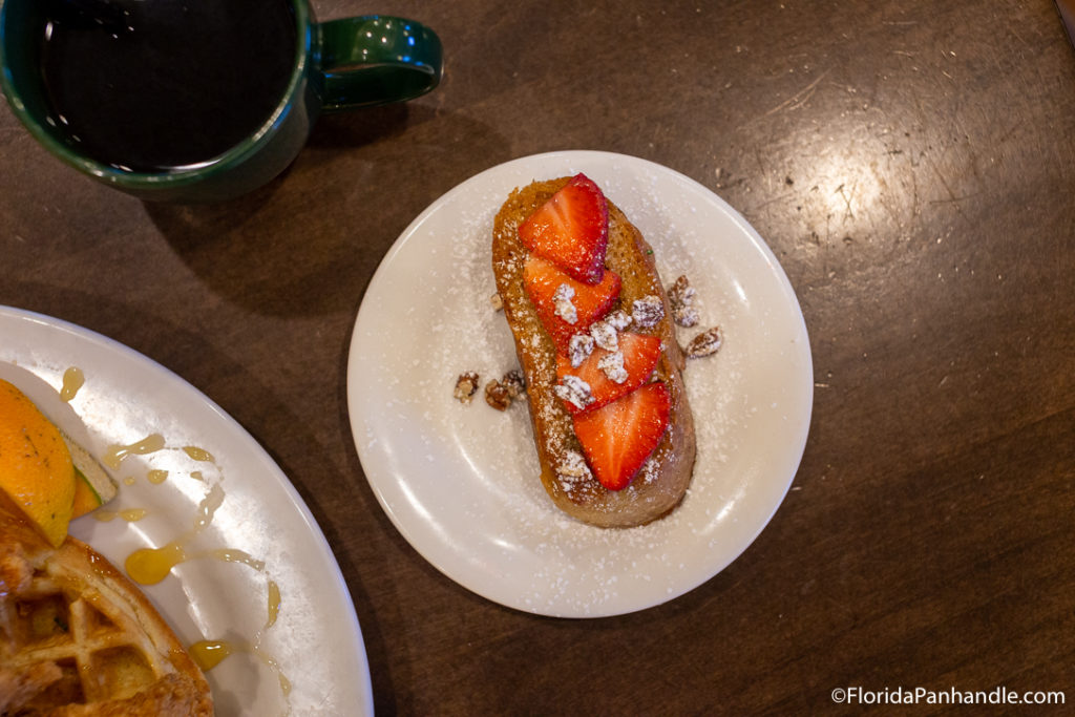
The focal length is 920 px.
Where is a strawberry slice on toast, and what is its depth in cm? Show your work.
Pixel: (624, 434)
Opposite edges: (593, 475), (664, 384)
Size in the image = sqrt((664 - 593)^2 + (475 - 384)^2) = 115 px
True size: about 4.2 cm
Depth = focal length * true size / size in the image = 920 * 4.2 / 115 = 33.6 cm
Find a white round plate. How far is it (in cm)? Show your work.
Pixel: (496, 451)
Opposite edges: (354, 422), (812, 374)
Size in the image = sqrt((812 - 354)^2 + (422 - 374)^2) = 461 px
True size: about 18.4 cm
Depth = focal length * true size / size in the image = 920 * 18.4 / 461 = 36.7 cm
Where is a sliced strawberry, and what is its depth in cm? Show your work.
Pixel: (571, 229)
Opposite edges: (571, 178), (572, 276)
Size in the image = sqrt((572 - 571)^2 + (276 - 178)^2) = 98 px
True size: about 3.7 cm
Depth = focal length * true size / size in the image = 920 * 3.7 / 98 = 34.7 cm
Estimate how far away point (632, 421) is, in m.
0.342
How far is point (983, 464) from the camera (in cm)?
39.4
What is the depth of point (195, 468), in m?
0.353
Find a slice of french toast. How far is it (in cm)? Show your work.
Pixel: (586, 407)
Opposite edges: (541, 182), (640, 524)
Size in the image = sqrt((640 - 541)^2 + (524 - 182)^2) = 356 px
True size: about 13.7 cm
Depth = focal length * true size / size in the image = 920 * 13.7 / 356 = 35.4 cm
